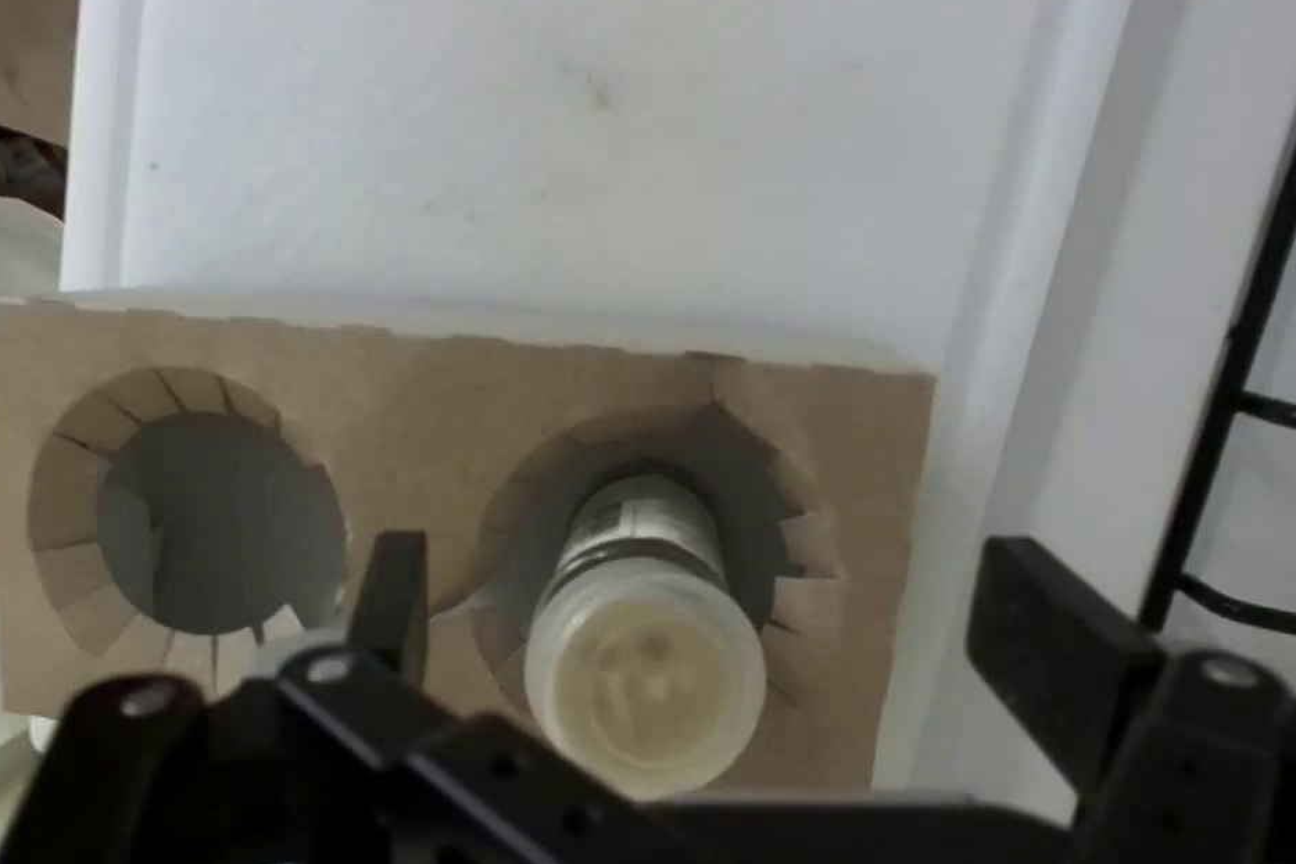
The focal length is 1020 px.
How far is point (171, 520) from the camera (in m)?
0.257
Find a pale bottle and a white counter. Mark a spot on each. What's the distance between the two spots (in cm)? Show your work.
Pale bottle: at (644, 640), depth ≈ 19.2 cm
White counter: at (554, 140), depth ≈ 28.5 cm
Difference across the image ≈ 12.5 cm
Depth difference = 28.5 − 19.2 = 9.3 cm
Distance = √(difference across the image² + depth difference²) = √(12.5² + 9.3²) = 15.6 cm
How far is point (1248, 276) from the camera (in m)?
0.303
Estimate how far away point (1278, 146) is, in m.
0.293
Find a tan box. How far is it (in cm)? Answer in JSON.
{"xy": [407, 447], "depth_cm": 22.9}
